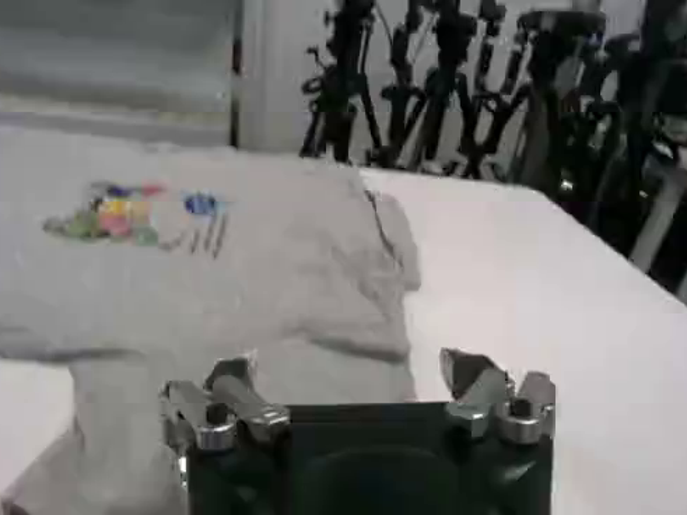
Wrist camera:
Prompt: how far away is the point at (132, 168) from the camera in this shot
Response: ~53.8 centimetres

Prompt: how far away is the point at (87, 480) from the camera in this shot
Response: ~19.0 centimetres

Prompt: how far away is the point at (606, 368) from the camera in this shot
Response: ~32.1 centimetres

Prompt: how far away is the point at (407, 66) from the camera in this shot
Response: ~112.6 centimetres

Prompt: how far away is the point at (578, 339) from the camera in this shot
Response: ~34.9 centimetres

